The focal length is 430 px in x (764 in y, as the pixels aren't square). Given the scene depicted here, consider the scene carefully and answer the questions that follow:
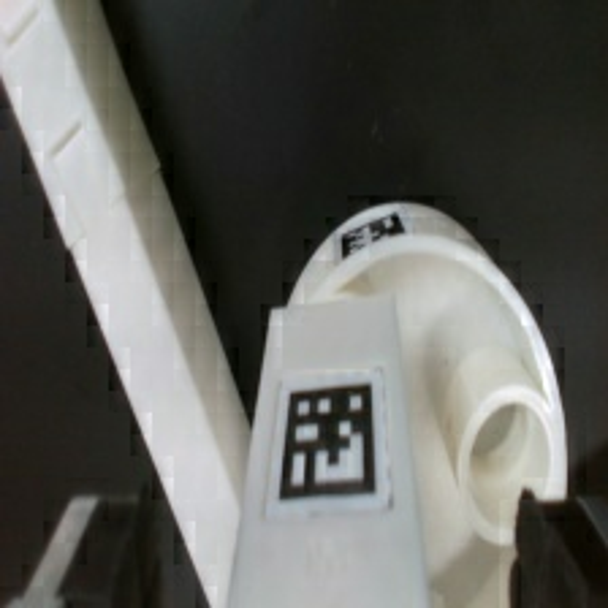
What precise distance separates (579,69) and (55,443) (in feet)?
0.70

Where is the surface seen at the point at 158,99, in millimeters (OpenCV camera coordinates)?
(-53, -40, 152)

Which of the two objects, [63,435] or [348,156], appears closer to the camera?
[348,156]

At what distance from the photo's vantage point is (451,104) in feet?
0.49

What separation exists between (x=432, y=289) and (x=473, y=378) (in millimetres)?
22

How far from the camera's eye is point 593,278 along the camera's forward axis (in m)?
0.16

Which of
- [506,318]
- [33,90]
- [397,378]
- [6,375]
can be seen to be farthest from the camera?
[6,375]

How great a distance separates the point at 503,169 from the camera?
0.15m

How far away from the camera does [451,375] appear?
0.16 metres

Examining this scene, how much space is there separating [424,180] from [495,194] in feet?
0.08

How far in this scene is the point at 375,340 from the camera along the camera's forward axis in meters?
0.11

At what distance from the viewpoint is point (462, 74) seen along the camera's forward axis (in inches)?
5.78

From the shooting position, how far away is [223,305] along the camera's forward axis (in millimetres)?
164

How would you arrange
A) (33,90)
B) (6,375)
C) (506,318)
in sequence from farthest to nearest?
(6,375) → (506,318) → (33,90)

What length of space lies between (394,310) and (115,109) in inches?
3.68

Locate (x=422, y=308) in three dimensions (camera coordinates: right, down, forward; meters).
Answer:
(0.041, 0.002, 0.153)

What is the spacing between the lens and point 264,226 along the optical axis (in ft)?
0.52

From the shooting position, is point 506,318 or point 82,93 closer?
point 82,93

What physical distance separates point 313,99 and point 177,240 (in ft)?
0.18

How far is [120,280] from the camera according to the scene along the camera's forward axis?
0.13 metres

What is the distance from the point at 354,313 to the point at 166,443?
0.07m

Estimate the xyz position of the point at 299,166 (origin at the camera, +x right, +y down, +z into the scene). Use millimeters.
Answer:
(-3, -27, 154)
